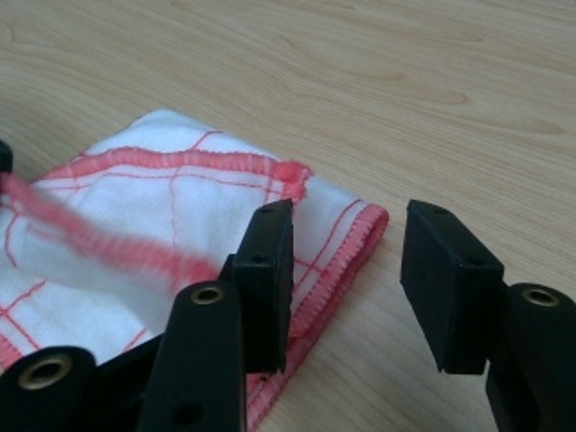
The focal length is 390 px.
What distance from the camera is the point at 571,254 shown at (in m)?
0.153

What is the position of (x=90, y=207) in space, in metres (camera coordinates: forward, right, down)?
(0.146, -0.071, -0.003)

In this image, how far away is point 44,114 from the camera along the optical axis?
257mm

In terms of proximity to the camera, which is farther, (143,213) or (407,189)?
(407,189)

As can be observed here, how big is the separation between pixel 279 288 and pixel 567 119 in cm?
20.3

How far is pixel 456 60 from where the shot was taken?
0.784ft

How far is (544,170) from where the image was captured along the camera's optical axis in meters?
0.180

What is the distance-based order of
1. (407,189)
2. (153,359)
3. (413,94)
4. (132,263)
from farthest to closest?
(413,94) > (407,189) > (132,263) > (153,359)

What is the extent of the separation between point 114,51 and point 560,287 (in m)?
0.315

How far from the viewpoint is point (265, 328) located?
0.077 metres

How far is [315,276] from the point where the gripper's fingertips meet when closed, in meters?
0.041

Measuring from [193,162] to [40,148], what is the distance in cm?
14.9

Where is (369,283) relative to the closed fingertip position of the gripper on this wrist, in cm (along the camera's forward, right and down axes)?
(4.6, 1.8, 2.1)

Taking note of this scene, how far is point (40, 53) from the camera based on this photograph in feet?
1.003

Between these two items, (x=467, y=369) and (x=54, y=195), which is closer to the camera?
(x=467, y=369)

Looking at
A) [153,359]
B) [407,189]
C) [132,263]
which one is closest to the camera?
[153,359]

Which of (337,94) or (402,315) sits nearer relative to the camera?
(402,315)

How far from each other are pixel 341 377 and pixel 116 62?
263mm

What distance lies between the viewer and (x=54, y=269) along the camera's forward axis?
144 mm

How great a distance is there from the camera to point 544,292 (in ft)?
0.227

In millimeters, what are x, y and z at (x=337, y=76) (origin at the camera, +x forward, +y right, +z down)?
(243, 31, -87)

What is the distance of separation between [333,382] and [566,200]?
5.16 inches

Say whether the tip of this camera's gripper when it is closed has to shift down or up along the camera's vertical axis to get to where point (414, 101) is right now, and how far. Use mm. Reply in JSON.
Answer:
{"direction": "up", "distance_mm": 72}

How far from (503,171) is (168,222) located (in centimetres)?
15.4

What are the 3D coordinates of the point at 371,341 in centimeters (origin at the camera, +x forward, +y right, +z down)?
(14.4, 3.1, 4.7)

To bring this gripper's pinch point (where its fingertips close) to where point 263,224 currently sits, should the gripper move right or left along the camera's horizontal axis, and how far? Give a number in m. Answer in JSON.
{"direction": "left", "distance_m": 0.021}

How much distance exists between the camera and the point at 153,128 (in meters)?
0.195
